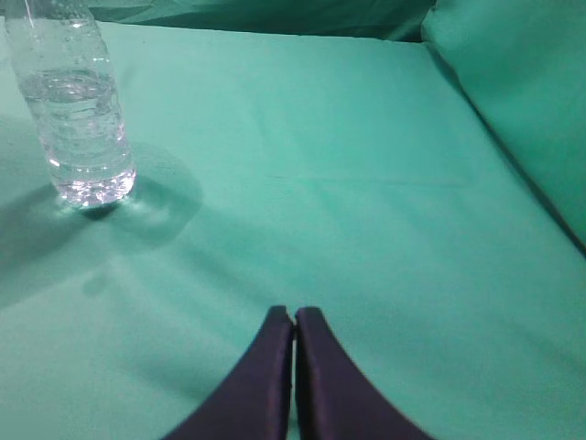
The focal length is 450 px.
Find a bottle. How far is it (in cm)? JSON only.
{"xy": [61, 66], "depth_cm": 26.0}
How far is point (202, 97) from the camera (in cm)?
48.5
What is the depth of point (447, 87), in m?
0.529
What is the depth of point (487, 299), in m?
0.288
